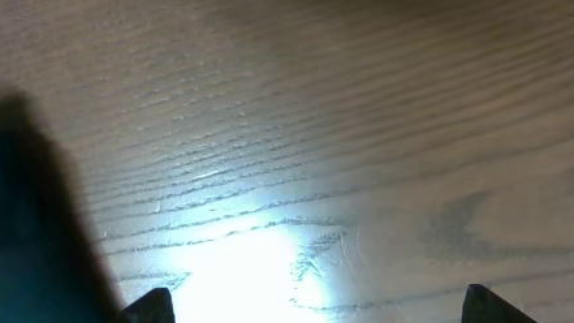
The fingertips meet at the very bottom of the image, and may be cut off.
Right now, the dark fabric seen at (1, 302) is 19.8 centimeters from the gripper tips.
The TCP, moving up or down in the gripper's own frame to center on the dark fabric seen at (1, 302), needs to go 7.9 centimeters down.
